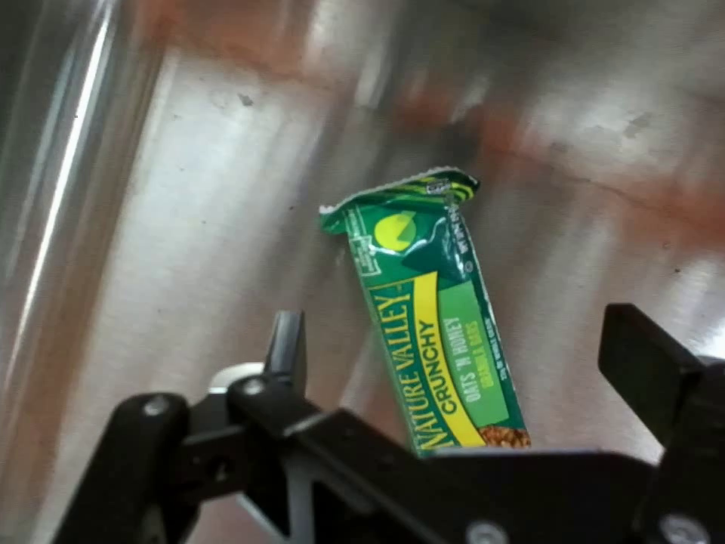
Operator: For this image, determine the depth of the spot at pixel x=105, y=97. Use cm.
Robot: 17.7cm
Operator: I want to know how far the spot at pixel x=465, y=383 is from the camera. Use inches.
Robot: 7.6in
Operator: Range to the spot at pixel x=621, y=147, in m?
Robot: 0.200m
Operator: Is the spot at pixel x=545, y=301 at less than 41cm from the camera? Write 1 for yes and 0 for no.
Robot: 1
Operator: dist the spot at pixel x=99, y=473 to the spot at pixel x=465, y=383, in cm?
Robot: 12.9cm
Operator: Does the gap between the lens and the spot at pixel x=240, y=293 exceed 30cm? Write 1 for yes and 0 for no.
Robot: 0
